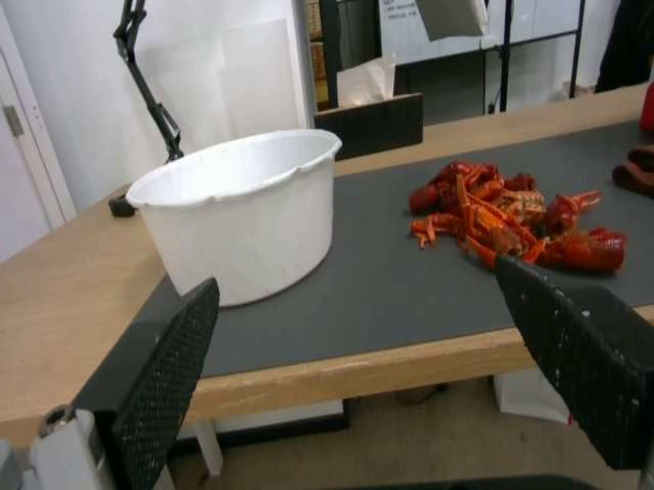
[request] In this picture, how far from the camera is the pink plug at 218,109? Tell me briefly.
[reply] This photo doesn't show any pink plug.
